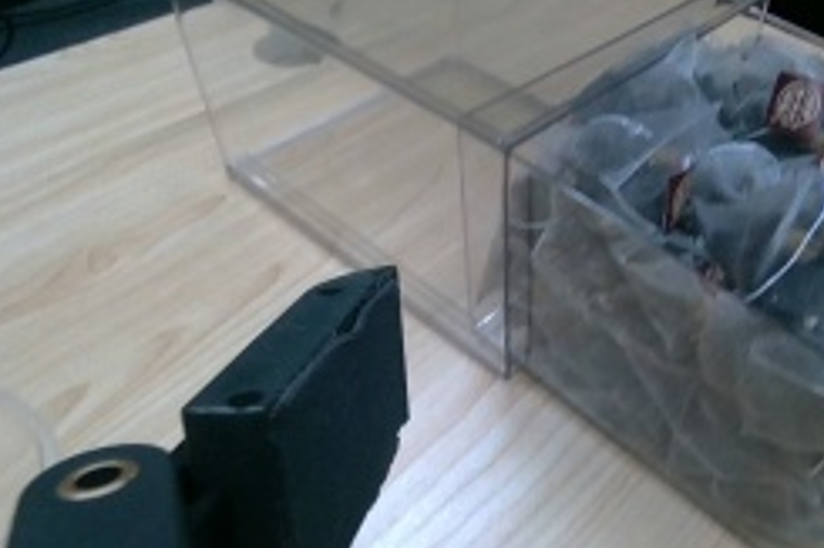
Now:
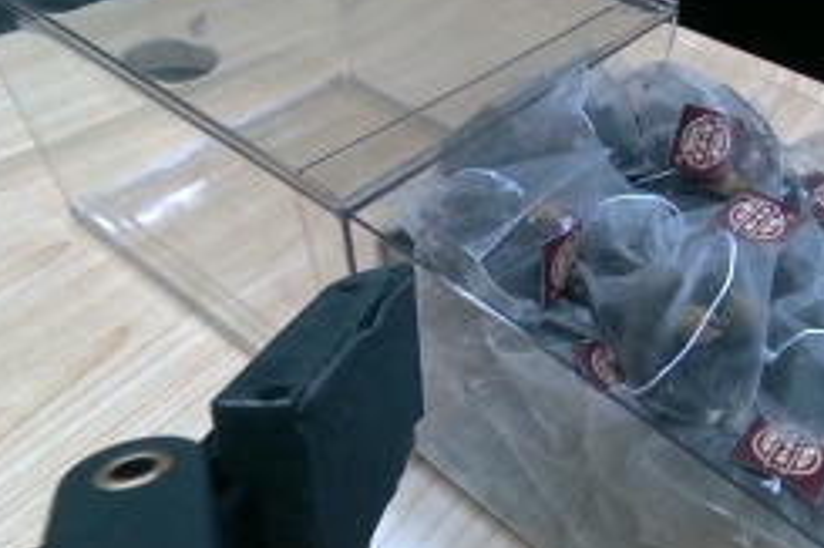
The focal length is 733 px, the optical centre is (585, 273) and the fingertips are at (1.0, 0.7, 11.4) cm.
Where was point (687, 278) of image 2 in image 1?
[789, 210]
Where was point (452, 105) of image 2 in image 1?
[551, 84]
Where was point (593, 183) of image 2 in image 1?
[703, 135]
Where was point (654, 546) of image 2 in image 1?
[754, 436]
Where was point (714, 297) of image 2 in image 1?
[812, 224]
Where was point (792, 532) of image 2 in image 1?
out of view
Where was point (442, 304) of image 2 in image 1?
[574, 233]
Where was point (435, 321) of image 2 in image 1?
[568, 248]
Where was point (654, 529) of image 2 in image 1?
[756, 418]
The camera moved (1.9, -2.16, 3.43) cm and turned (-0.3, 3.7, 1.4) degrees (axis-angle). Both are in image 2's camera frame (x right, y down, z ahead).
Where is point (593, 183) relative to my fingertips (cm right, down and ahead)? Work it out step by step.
In image 1: (703, 135)
Lens distortion: small
Without the rotation = (703, 135) rotated by (0.3, -3.7, -1.4) degrees = (652, 130)
Parallax in x = 652 - 593 = 59 px
Pixels from centre = 652 - 585 = 67 px
Depth = (focal length * move right - pixels from centre * move ahead) / parallax = (733 * 1.9 - 67 * 3.43) / 59 = (1392.7 - 229.81) / 59 = 1162.89 / 59 = 19.7 cm
Right of the camera = (x - centre x) * depth / focal length = (593 - 585) * 19.7 / 733 = 0.2 cm
Down from the camera = (y - centre y) * depth / focal length = (183 - 273) * 19.7 / 733 = -2.4 cm
From the fingertips = (right, down, depth) - fingertips = (0.2, -2.4, 19.7) - (1.0, 0.7, 11.4) = (-0.8, -3.1, 8.3) cm
Between the fingers? no
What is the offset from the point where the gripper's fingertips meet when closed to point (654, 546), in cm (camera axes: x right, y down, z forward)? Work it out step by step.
In image 1: (754, 436)
Lens distortion: small
Without the rotation = (754, 436) rotated by (0.3, -3.7, -1.4) degrees = (708, 426)
Parallax in y = 426 - 546 = -120 px
Pixels from centre = 426 - 273 = 153 px
Depth = (focal length * move down - pixels from centre * move ahead) / parallax = (733 * (-2.16) - 153 * 3.43) / (-120) = (-1583.28 - 524.79) / (-120) = -2108.07 / (-120) = 17.6 cm
Right of the camera = (x - centre x) * depth / focal length = (654 - 585) * 17.6 / 733 = 1.7 cm
Down from the camera = (y - centre y) * depth / focal length = (546 - 273) * 17.6 / 733 = 6.6 cm
From the fingertips = (right, down, depth) - fingertips = (1.7, 6.6, 17.6) - (1.0, 0.7, 11.4) = (0.7, 5.9, 6.2) cm
Between the fingers? no
